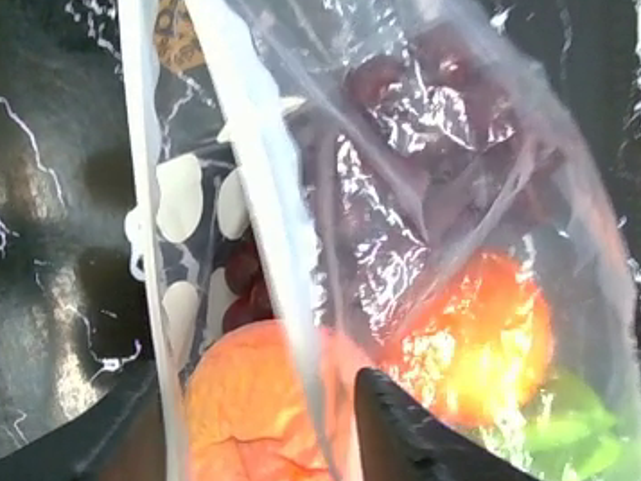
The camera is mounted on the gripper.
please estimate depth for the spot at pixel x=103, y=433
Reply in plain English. Maybe 0.095 metres.
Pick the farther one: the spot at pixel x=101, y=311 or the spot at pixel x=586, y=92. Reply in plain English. The spot at pixel x=586, y=92 is farther.
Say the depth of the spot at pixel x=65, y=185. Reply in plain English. I'd estimate 0.235 metres.
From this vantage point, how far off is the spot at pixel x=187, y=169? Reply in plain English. That's 0.254 metres.
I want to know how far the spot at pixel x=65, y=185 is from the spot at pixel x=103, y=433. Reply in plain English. 0.158 metres or so.
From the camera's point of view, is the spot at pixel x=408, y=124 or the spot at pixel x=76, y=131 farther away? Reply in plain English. Looks like the spot at pixel x=408, y=124.
